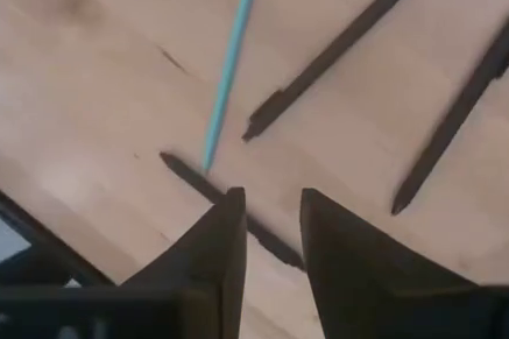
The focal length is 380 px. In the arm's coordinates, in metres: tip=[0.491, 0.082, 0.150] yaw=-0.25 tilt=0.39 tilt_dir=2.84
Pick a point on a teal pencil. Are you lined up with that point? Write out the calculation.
Teal pencil: pixel (220, 96)
Spot straight below the gripper: (350, 97)
Error right in the picture: about -0.090 m
Error up in the picture: about -0.007 m
Picture right, in the arm's axes = (cos(yaw), sin(yaw)) = (cos(-0.25), sin(-0.25)) = (0.969, -0.247)
Picture up, in the arm's axes = (-sin(yaw), cos(yaw)) = (0.247, 0.969)
Move = error right * picture right + error up * picture up = -0.090 * (0.969, -0.247) + (-0.007) * (0.247, 0.969) = (-0.089, 0.015) m
New position = tip + move = (0.491, 0.082) + (-0.089, 0.015) = (0.402, 0.097) m
Length of the move = sqrt((-0.089)^2 + 0.015^2) = 0.090 m
Lined up (within 0.02 m)? 0.090 >= 0.02, so no
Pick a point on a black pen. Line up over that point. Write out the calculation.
Black pen: pixel (503, 50)
Spot straight below the gripper: (350, 97)
Error right in the picture: about 0.079 m
Error up in the picture: about 0.034 m
Picture right, in the arm's axes = (cos(yaw), sin(yaw)) = (cos(-0.25), sin(-0.25)) = (0.969, -0.247)
Picture up, in the arm's axes = (-sin(yaw), cos(yaw)) = (0.247, 0.969)
Move = error right * picture right + error up * picture up = 0.079 * (0.969, -0.247) + 0.034 * (0.247, 0.969) = (0.085, 0.013) m
New position = tip + move = (0.491, 0.082) + (0.085, 0.013) = (0.576, 0.095) m
Length of the move = sqrt(0.085^2 + 0.013^2) = 0.086 m
Lined up before moving (within 0.02 m)? 0.086 >= 0.02, so no
